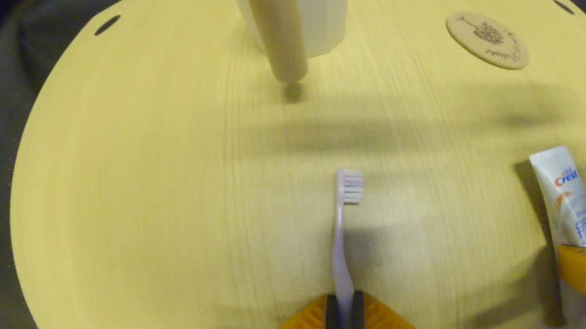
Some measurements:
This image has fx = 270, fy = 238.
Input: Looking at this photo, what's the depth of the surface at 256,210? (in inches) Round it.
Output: 6 in or so.
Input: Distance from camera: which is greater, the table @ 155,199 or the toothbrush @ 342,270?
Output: The table is deeper.
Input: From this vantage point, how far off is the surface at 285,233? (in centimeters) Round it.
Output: It's about 15 cm away.
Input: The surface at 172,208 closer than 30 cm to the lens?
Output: Yep.
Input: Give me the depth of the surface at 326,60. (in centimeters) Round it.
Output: Close to 20 cm.
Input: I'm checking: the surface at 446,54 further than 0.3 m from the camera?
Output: Nope.
